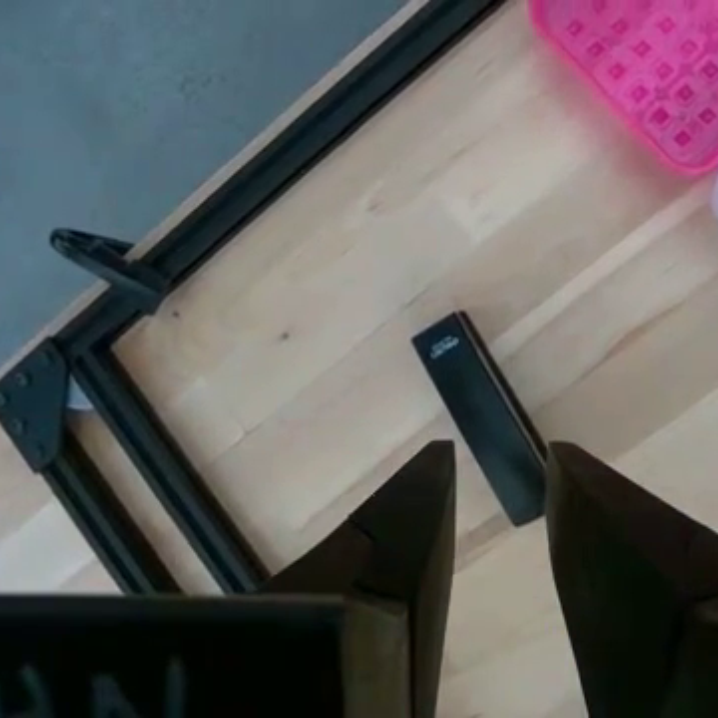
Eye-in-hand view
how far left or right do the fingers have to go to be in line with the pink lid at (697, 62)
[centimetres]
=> 12.7 cm to the right
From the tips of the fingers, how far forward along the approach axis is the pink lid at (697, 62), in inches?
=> 11.3 in
